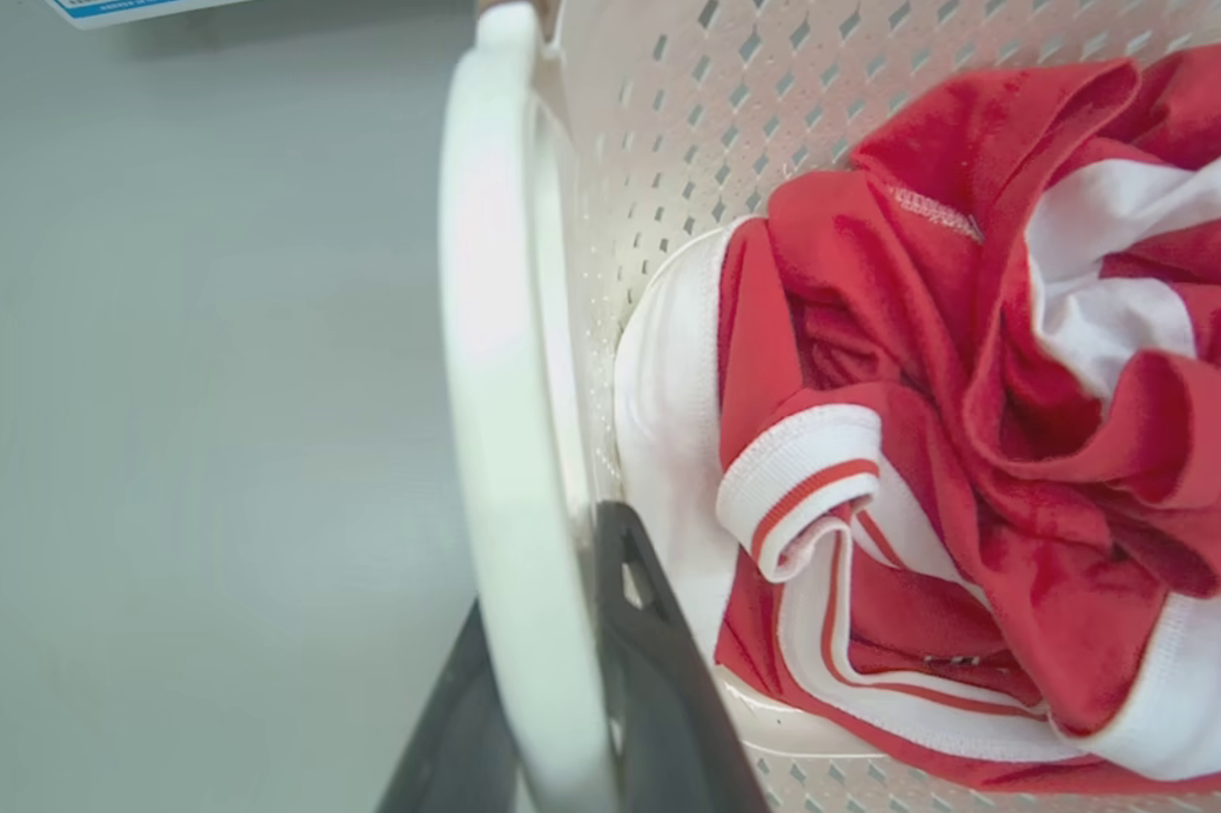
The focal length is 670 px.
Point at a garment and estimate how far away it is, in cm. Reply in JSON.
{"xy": [1035, 390], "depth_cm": 15.3}
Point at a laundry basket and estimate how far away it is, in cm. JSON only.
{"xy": [655, 94], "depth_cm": 14.8}
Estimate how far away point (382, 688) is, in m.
0.232
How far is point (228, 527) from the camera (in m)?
0.229
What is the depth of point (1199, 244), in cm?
14.9
